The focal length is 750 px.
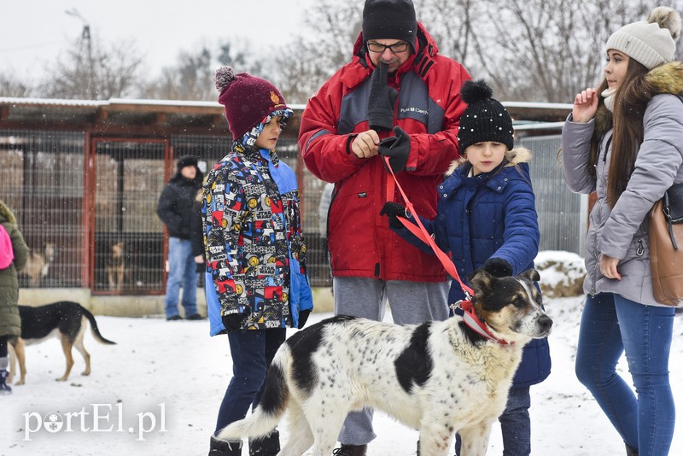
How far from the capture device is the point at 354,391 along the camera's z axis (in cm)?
335

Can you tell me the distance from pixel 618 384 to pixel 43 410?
4.27 meters

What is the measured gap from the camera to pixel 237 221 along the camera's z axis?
3807 mm

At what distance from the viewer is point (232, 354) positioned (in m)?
3.84

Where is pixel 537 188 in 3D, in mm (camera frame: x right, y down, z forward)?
(2830, -573, 10773)

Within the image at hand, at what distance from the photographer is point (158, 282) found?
456 inches

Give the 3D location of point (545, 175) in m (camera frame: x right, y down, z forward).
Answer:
(2.91, -0.75, 10.65)

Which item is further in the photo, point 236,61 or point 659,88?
point 236,61

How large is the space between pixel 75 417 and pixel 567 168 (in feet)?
12.9

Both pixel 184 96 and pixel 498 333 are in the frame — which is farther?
pixel 184 96

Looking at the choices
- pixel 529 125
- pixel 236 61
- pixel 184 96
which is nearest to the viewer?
pixel 529 125

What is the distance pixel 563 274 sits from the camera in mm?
9594

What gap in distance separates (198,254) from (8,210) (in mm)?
3505

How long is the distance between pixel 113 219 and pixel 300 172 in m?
2.99

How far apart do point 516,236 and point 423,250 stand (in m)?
0.59

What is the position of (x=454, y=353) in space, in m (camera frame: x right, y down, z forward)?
(0.48, 0.54, 3.19)

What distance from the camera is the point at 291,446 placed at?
3615 mm

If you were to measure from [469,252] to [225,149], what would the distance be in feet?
27.7

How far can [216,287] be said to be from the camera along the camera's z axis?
12.4ft

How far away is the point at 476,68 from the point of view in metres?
22.8

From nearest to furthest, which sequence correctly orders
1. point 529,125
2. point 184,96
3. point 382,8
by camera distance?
point 382,8 → point 529,125 → point 184,96

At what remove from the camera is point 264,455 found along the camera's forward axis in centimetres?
397

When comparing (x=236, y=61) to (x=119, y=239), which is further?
(x=236, y=61)
